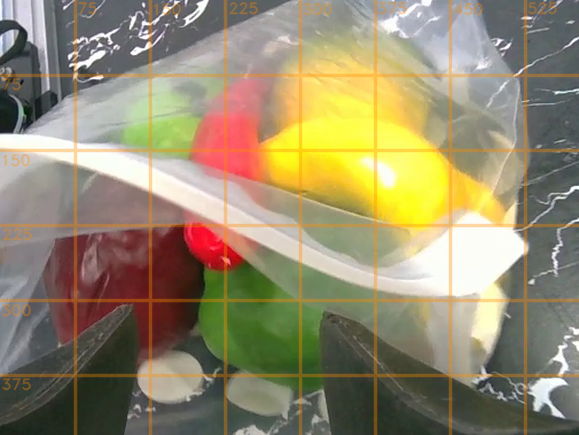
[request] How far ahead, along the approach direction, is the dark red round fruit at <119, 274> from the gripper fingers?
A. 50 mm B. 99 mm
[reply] A. 50 mm
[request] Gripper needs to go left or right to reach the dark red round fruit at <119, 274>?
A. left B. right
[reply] A. left
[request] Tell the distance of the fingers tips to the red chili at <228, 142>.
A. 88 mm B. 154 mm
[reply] A. 88 mm
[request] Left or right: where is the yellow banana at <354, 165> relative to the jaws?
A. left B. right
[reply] B. right
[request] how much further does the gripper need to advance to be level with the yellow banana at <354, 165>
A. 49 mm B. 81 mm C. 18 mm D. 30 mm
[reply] A. 49 mm
